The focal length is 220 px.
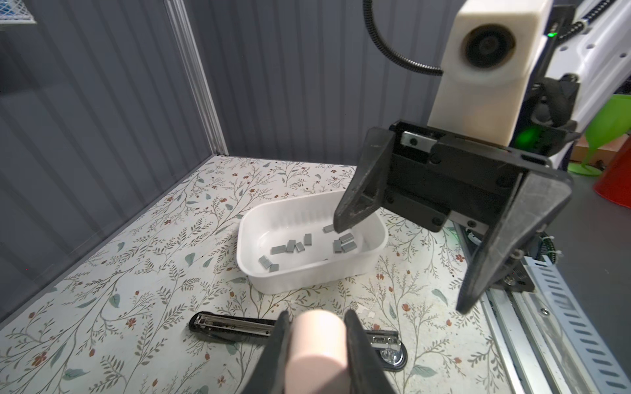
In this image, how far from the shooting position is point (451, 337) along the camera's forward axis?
0.975 feet

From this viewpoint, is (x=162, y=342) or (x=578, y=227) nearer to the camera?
(x=162, y=342)

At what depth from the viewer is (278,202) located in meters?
0.438

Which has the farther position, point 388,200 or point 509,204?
point 388,200

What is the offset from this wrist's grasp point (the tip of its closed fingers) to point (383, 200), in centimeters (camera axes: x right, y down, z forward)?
(6.1, -4.8, 10.5)

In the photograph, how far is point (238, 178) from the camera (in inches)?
25.29

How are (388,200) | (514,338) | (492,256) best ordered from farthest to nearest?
(514,338) > (388,200) > (492,256)

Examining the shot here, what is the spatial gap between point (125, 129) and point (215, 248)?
35.8 centimetres

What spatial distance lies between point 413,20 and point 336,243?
0.500 metres

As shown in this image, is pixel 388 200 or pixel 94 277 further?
pixel 94 277

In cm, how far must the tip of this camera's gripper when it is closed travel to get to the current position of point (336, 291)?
27.9

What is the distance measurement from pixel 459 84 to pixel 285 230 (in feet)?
1.261

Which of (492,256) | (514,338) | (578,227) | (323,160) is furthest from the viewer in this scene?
(323,160)

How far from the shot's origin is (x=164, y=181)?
63.8 cm

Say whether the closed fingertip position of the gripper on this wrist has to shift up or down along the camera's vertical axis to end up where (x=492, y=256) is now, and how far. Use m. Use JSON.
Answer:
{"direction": "up", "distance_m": 0.025}

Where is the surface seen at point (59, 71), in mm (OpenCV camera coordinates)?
(-468, -215, 403)

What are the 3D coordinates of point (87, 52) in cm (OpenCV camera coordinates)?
(-45.3, -26.9, 43.9)

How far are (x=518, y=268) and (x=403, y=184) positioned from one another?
1.073 ft

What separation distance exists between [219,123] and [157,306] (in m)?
0.596

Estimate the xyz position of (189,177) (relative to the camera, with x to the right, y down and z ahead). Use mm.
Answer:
(-375, -53, 655)

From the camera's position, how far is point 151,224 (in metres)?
0.504

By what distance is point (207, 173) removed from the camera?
2.210ft

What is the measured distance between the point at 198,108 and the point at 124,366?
0.662 meters

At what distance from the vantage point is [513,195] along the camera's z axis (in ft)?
0.384

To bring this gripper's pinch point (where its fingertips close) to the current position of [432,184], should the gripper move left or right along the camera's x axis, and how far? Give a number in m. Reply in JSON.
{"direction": "right", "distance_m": 0.090}

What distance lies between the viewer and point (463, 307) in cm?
10.1

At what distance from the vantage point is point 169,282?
0.384 meters
